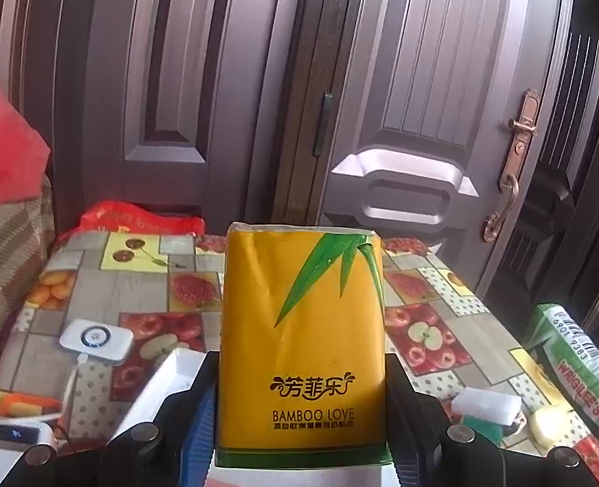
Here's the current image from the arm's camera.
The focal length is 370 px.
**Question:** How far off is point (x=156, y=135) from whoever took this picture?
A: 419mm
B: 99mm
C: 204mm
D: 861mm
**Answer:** D

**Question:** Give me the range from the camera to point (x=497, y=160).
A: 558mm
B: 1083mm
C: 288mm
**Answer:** B

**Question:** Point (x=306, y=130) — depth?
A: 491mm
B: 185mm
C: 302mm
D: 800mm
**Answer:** D

